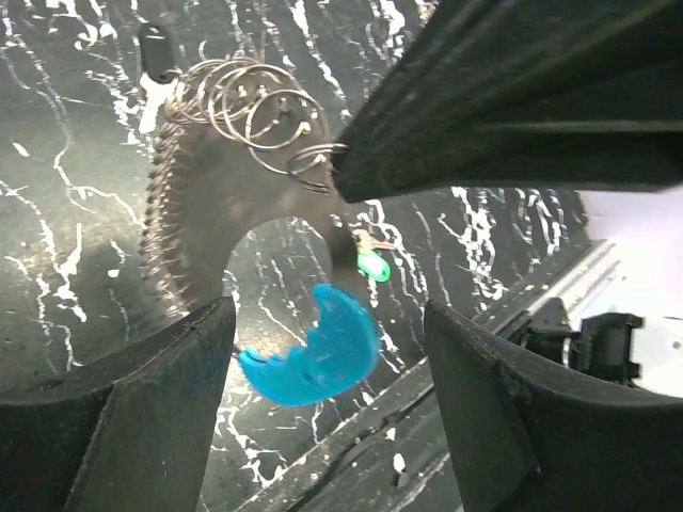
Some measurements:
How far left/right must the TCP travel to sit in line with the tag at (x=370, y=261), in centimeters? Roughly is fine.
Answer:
right: 4 centimeters
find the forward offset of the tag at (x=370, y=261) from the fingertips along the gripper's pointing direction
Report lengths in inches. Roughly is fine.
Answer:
7 inches
